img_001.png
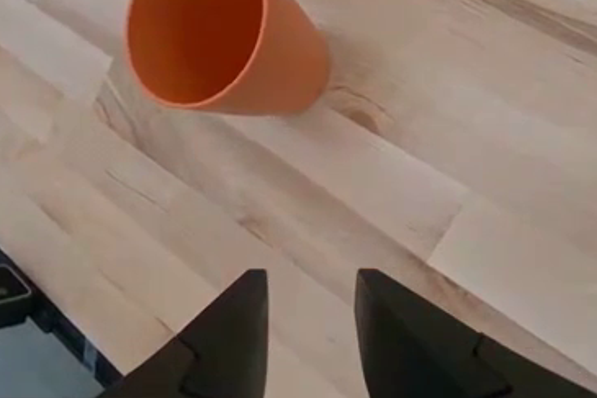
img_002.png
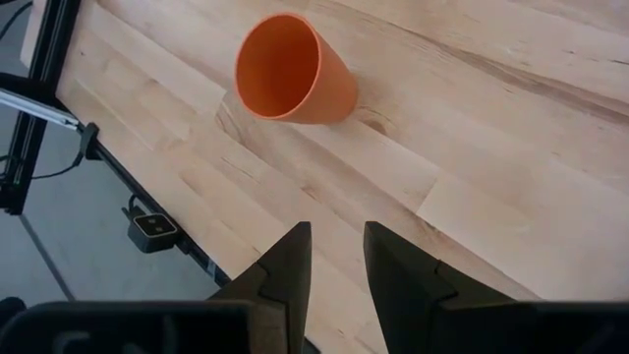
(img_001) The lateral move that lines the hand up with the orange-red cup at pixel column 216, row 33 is 3.9 cm to the left.
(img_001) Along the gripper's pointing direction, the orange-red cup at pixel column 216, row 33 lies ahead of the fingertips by 21.9 cm.
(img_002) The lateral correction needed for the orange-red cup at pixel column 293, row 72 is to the left.
